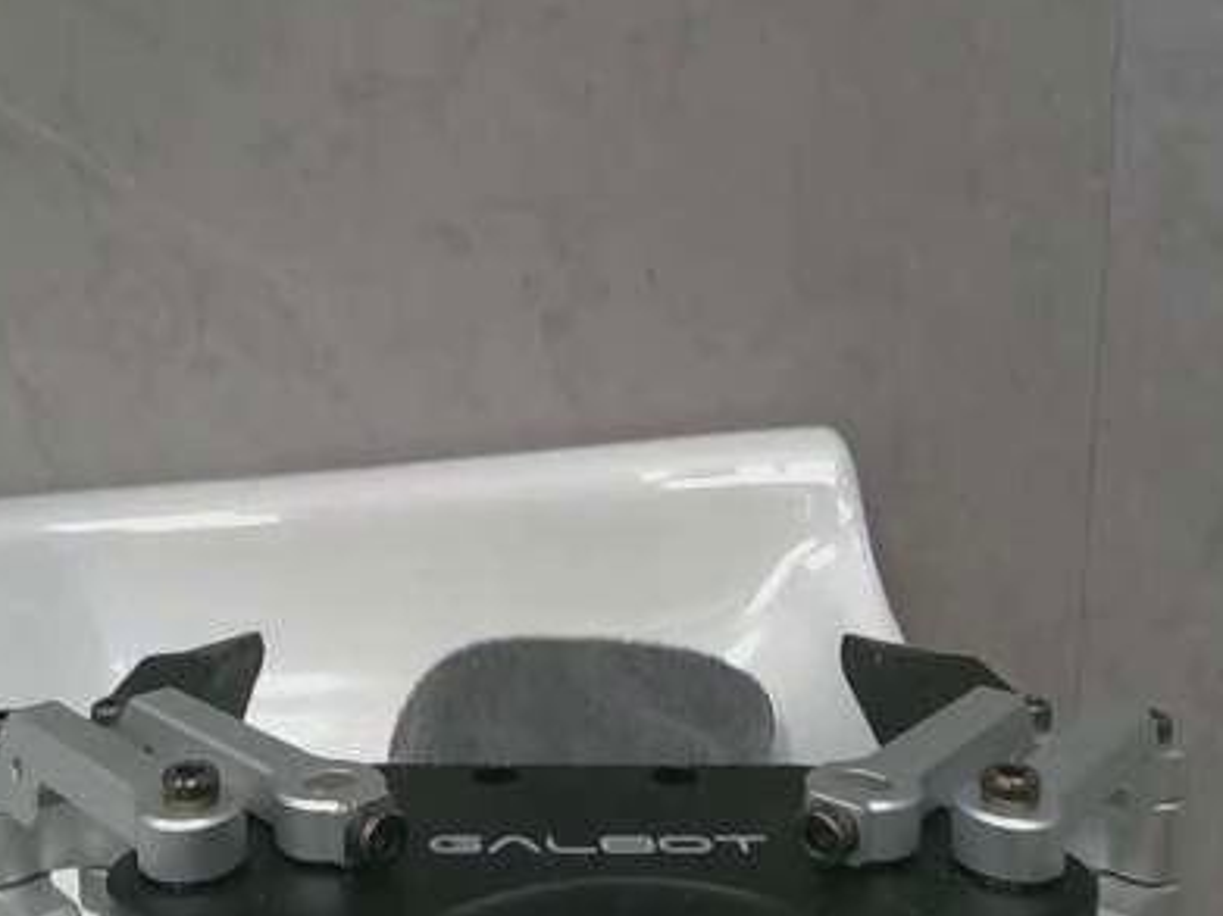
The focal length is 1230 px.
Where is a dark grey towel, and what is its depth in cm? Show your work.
Pixel: (580, 701)
Opposite edges: (405, 700), (771, 700)
Size in pixels = 771 − 405 = 366 px
Physical size ≈ 8.5 cm
Distance = focal length × physical size / size in pixels = 1230 × 8.5 / 366 = 28.6 cm
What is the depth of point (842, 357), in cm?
34.0
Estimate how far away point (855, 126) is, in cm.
31.8
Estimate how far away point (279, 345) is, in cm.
34.0
